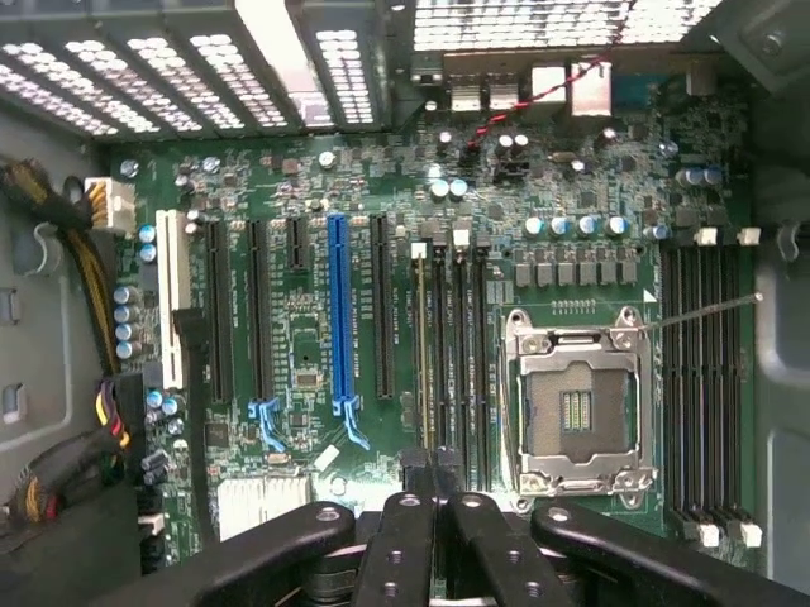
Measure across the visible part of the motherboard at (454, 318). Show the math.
Actual span ≈ 31.7 cm
Edge pixels: (117, 328), (748, 311)
Apparent span = √((748 - 117)² + (328 - 311)²) = 631 px
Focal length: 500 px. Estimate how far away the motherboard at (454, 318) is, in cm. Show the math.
Depth = focal length × actual span / apparent span = 500 × 31.7 / 631 = 25.1 cm
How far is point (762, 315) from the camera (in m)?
0.248
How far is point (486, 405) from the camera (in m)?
0.248
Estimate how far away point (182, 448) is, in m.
0.256
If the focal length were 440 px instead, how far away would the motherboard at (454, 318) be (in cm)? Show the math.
Depth = focal length × actual span / apparent span = 440 × 31.7 / 631 = 22.1 cm
